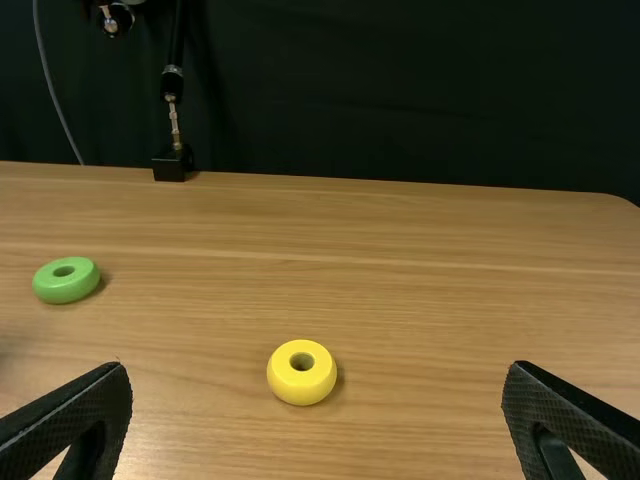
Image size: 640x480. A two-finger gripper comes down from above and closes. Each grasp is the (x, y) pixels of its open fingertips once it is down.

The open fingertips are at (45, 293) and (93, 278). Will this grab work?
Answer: No

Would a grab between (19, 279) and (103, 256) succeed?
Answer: No

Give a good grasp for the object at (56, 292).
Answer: [[23, 300], [112, 272]]

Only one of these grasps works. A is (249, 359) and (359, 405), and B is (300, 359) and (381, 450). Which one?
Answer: A

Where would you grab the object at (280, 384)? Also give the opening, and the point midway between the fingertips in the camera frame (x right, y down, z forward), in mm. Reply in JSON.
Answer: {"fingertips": [[252, 378], [351, 382]], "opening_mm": 70, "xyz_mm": [-8, 99, 277]}

